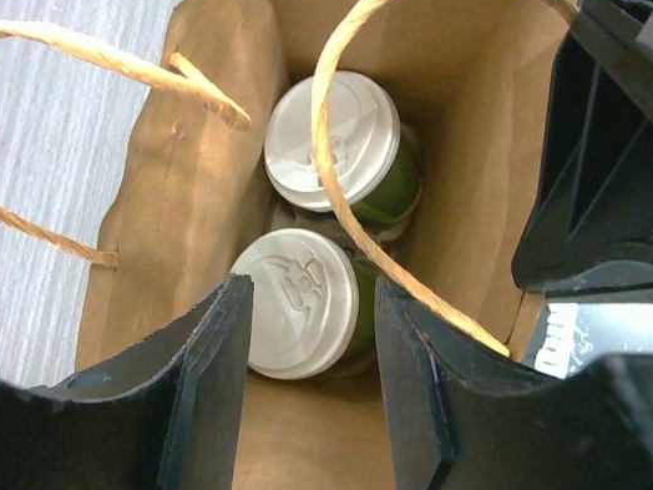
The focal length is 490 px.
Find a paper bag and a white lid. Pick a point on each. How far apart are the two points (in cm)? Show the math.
Paper bag: pixel (461, 48), depth ≈ 25.4 cm
White lid: pixel (303, 274), depth ≈ 26.2 cm
Offset in the image plane ≈ 14.5 cm
Depth offset = 26.2 − 25.4 = 0.8 cm
Straight-line distance = √(offset in the image plane² + depth offset²) = √(14.5² + 0.8²) = 14.5 cm
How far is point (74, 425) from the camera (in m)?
0.046
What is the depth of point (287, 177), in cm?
28.8
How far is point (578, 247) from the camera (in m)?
0.119
